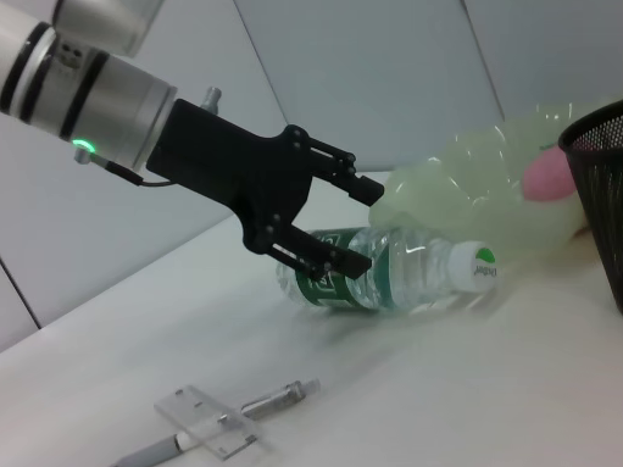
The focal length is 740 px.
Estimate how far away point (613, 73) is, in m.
0.578
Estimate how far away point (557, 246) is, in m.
0.499
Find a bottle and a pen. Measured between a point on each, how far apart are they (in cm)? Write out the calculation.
Bottle: at (420, 270), depth ≈ 46.7 cm
Pen: at (294, 392), depth ≈ 46.9 cm
Difference in the image plane ≈ 11.1 cm
Depth difference = 46.9 - 46.7 = 0.2 cm
Distance = √(difference in the image plane² + depth difference²) = √(11.1² + 0.2²) = 11.1 cm
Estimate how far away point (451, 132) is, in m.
0.760
